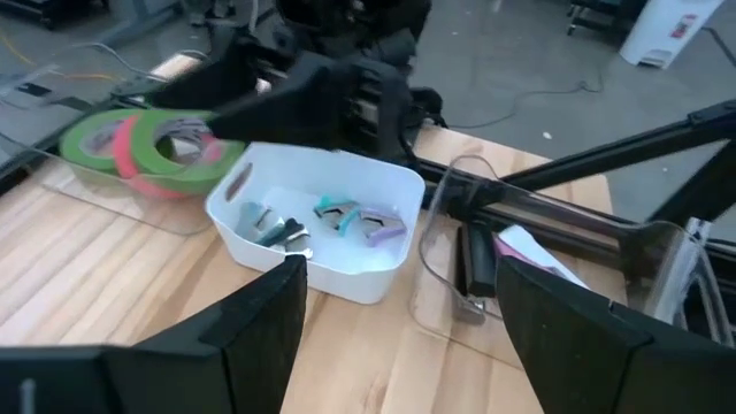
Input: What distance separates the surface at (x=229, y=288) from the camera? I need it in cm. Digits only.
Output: 38.4
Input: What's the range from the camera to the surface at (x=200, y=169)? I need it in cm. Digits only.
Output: 41.5
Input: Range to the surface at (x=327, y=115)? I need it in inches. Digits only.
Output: 9.0
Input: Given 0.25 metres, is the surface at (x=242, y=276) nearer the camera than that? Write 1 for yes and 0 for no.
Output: 0
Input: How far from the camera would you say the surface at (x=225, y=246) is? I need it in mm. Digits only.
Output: 416
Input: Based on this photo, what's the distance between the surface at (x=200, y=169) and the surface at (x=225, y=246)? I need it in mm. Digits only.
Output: 91
